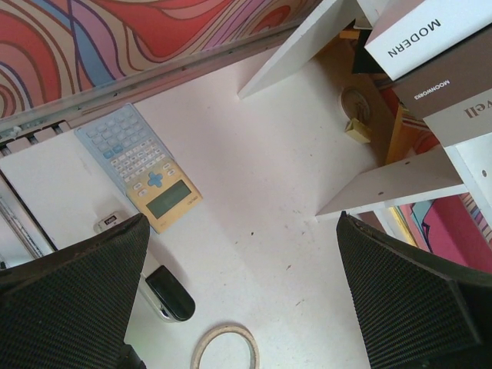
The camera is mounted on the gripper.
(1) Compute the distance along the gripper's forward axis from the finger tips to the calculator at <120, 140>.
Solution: Roughly 20.4 centimeters.
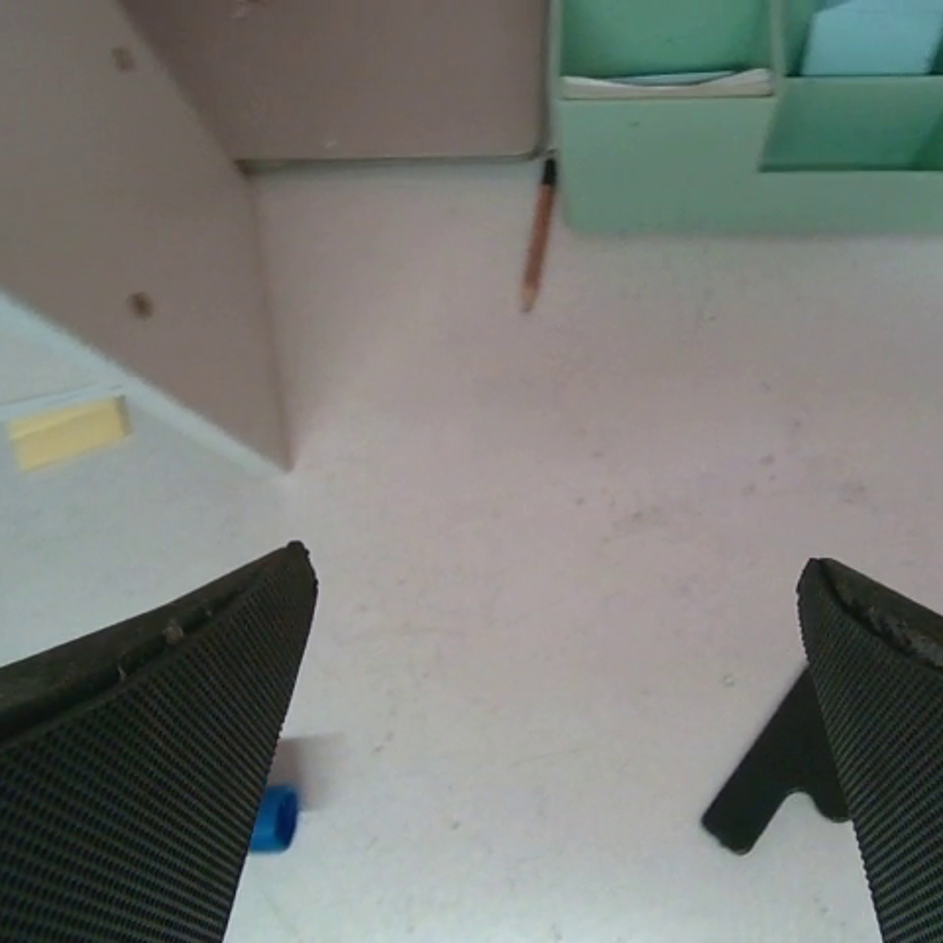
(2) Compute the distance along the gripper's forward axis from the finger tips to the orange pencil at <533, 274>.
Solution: Roughly 22.8 centimeters.
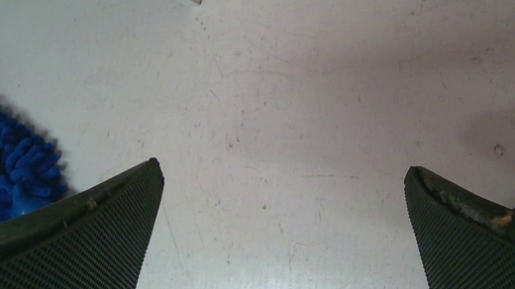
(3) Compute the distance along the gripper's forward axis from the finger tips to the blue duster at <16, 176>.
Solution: Roughly 8.4 centimeters.
